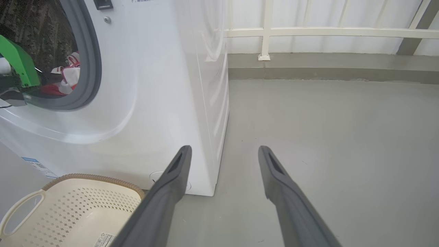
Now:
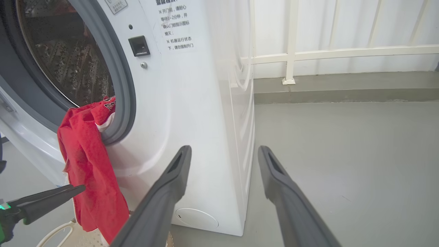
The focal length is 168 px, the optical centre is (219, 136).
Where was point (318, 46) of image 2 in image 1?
[294, 23]
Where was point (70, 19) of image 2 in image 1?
out of view
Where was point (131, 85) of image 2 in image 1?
[95, 43]
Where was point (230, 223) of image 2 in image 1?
[202, 186]
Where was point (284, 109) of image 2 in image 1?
[259, 85]
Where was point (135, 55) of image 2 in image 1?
[97, 8]
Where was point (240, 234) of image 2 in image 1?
[211, 194]
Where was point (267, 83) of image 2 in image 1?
[243, 58]
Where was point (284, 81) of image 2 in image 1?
[259, 57]
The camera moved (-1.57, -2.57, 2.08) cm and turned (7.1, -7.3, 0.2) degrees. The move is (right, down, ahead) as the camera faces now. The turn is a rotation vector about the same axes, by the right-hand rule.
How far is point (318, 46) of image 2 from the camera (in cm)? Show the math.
In image 1: (294, 23)
Lens distortion: small
Corrected for the turn = (294, 23) rotated by (-7.1, 7.3, -0.2) degrees = (314, 45)
Shift in x = 314 − 318 = -4 px, too small to triangulate
Estimated depth ≈ 93.8 cm
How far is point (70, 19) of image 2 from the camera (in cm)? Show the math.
In image 1: out of view, so can't triangulate
Estimated depth ≈ 48.2 cm
